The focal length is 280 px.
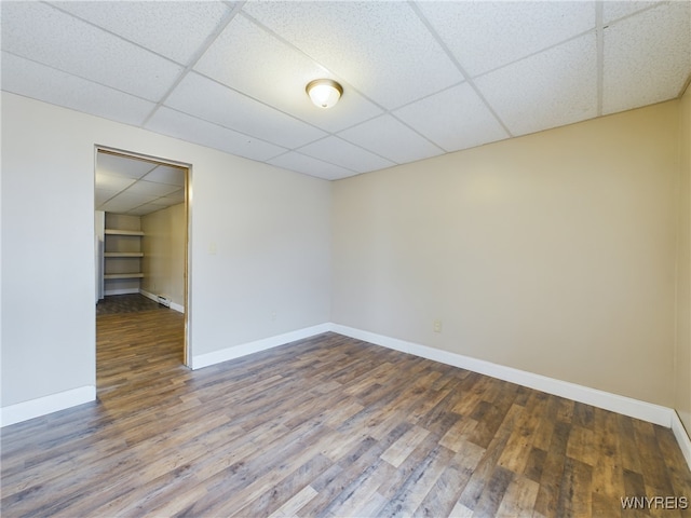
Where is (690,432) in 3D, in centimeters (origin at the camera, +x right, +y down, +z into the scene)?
(217, 109, 176)

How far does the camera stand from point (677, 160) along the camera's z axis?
2.07 metres

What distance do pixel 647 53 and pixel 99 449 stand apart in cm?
408

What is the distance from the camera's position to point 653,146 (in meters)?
2.14

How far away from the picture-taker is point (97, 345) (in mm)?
3736

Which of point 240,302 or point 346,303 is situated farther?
point 346,303

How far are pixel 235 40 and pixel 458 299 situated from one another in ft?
9.82

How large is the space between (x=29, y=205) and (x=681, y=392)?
4888 mm

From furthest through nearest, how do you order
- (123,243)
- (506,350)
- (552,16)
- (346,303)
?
(123,243) > (346,303) > (506,350) > (552,16)

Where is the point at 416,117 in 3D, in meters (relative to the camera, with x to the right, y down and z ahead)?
(0.60, -1.20, 2.37)

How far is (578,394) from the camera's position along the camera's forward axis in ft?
7.99

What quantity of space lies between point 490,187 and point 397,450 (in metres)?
2.58

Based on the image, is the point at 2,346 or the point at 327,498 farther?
the point at 2,346

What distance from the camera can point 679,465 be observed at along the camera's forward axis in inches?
67.1

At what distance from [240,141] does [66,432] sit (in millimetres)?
2778

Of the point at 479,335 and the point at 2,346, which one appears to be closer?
the point at 2,346

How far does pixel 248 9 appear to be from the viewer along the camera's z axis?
4.41 feet

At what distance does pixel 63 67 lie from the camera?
1.75 meters

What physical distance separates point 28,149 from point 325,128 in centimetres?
229

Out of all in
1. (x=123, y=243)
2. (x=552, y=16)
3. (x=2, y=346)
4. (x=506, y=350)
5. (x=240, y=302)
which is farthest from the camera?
(x=123, y=243)

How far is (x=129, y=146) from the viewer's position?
257 centimetres

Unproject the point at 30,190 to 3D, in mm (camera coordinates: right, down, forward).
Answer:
(-2378, -518, 2113)

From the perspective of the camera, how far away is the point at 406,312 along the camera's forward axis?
3613mm
